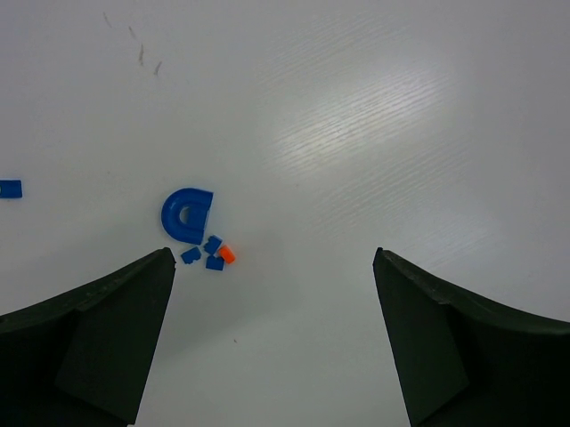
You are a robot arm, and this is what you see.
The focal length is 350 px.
(1) If the wrist camera rolled 180 degrees about its lens axis, on which side of the blue lego at (11, 187) would the small orange lego at (226, 253) appear, right or left? Format: JSON
Solution: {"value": "left"}
(2) If you sort the small orange lego at (226, 253) and the blue lego at (11, 187) by x ascending, which is at index 0, the small orange lego at (226, 253) or the blue lego at (11, 187)? Format: JSON
Solution: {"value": "the blue lego"}
